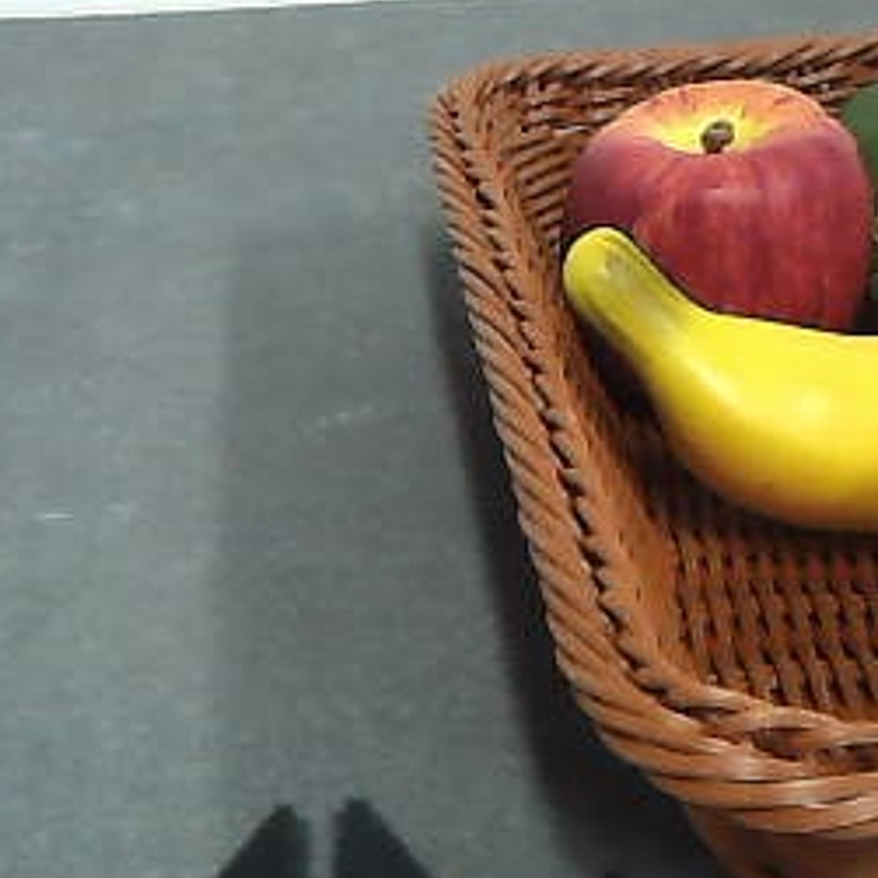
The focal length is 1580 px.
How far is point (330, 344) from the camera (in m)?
0.436
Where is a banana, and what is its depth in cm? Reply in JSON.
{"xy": [823, 432], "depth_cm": 30.0}
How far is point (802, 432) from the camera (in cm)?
30.0
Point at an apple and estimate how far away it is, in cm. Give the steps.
Pixel: (736, 180)
Edges: (575, 168), (872, 217)
Apparent span = √((872 - 575)² + (217 - 168)²) = 301 px
True span ≈ 6.5 cm
Distance from the camera = focal length × true span / apparent span = 1580 × 6.5 / 301 = 34.1 cm
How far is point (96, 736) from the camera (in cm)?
30.5
